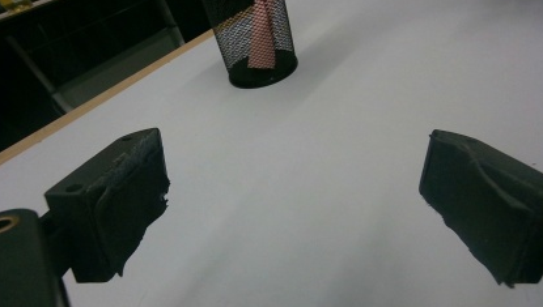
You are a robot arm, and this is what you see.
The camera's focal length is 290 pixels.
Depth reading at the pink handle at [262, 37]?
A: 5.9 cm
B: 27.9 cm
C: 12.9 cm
B
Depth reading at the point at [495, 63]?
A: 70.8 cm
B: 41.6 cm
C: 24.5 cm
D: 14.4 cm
C
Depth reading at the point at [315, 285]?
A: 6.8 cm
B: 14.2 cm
B
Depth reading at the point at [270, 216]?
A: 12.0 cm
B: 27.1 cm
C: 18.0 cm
C
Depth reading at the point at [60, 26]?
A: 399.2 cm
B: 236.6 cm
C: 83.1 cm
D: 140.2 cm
D
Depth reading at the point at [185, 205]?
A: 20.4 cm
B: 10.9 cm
A
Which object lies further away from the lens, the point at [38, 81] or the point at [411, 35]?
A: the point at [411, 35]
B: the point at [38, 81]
B
